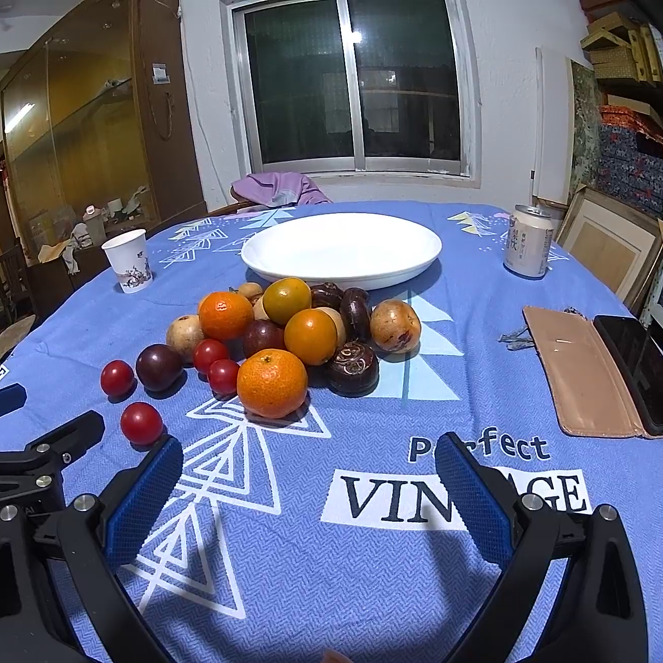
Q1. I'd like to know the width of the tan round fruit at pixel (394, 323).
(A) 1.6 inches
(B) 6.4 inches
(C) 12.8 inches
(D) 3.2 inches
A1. A

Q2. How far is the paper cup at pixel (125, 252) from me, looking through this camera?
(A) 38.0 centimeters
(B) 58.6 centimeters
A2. A

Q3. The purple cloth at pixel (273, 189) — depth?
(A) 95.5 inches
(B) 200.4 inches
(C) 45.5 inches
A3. C

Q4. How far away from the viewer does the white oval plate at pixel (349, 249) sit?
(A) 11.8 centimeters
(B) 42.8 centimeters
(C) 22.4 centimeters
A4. B

